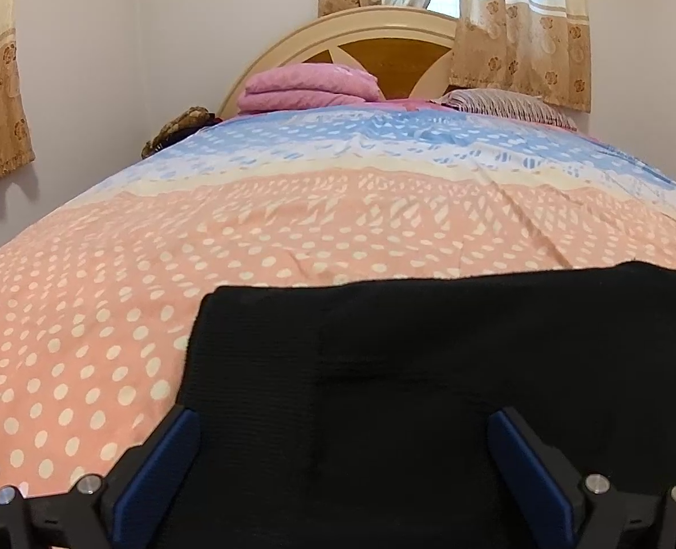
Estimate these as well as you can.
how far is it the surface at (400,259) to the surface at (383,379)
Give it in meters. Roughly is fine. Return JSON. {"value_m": 0.12}
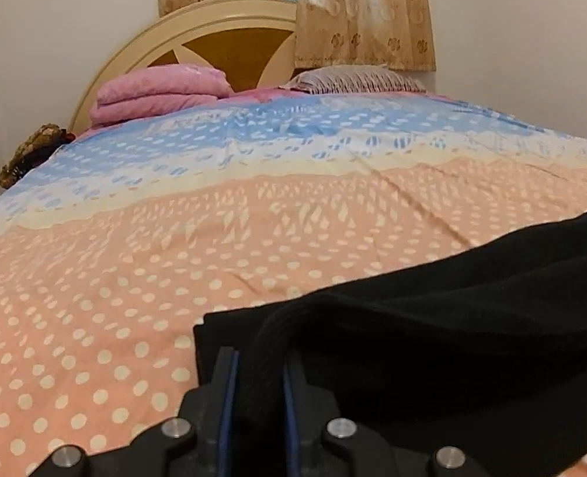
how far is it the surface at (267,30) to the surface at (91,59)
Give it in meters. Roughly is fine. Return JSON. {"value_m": 0.97}
